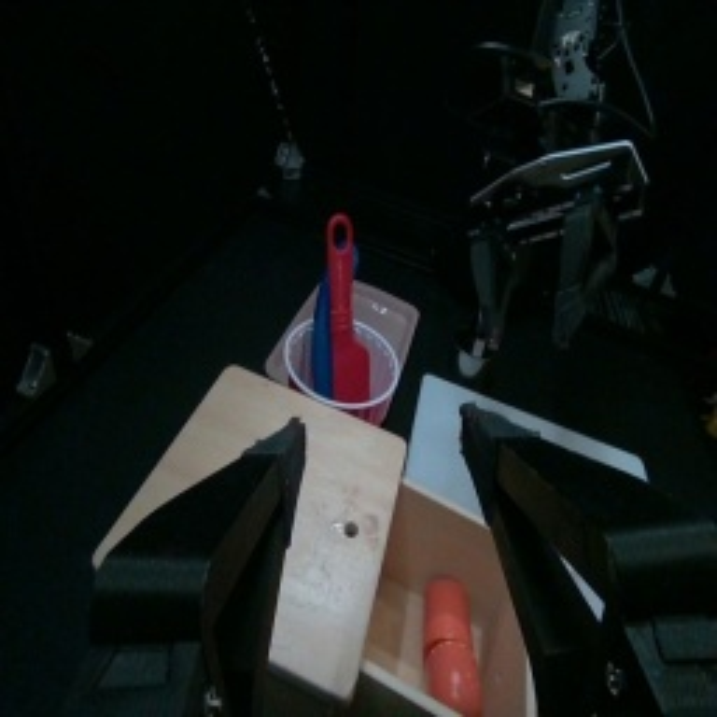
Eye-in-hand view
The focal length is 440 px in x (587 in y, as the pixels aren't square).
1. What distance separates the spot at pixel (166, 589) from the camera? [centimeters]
approximately 7.1 centimetres
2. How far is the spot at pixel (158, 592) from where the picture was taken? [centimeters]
approximately 7.1 centimetres
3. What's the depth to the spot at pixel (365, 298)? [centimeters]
approximately 62.6 centimetres
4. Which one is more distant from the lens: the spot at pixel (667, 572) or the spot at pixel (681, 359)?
the spot at pixel (681, 359)
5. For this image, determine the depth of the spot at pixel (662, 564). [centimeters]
approximately 7.1 centimetres
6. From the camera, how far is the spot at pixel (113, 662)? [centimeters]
approximately 6.9 centimetres
